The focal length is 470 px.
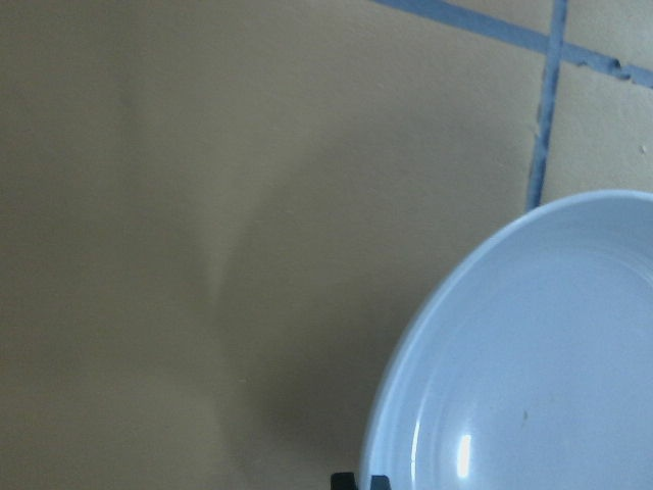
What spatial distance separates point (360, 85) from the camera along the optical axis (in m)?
0.206

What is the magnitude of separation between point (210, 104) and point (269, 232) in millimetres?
55

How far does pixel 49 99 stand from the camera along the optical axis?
6.35 inches

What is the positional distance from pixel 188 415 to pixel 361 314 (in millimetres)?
84

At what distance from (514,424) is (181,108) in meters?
0.186

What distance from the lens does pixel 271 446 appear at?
7.97 inches

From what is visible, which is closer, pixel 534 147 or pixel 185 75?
pixel 185 75

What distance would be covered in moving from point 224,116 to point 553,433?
0.191 m

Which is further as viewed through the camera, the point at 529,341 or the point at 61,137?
the point at 529,341

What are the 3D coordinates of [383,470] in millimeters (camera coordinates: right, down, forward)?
(22, 87, 186)

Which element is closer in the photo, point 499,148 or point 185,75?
point 185,75

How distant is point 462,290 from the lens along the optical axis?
19.2 cm

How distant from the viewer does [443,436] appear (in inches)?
7.74

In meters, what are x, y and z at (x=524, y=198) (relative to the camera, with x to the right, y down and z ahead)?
(0.103, -0.026, 0.246)

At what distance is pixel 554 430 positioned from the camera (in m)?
0.205

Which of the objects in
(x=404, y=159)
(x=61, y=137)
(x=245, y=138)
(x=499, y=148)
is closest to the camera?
(x=61, y=137)

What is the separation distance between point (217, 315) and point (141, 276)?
33mm

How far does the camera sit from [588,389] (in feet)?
0.682

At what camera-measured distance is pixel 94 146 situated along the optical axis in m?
0.168

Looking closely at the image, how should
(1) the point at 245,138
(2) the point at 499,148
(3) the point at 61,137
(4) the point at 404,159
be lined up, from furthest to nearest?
(2) the point at 499,148, (4) the point at 404,159, (1) the point at 245,138, (3) the point at 61,137

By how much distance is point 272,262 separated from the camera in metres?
0.197

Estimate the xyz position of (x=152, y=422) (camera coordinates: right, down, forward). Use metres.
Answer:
(-0.067, 0.067, 0.183)

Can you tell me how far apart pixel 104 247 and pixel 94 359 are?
0.041 meters
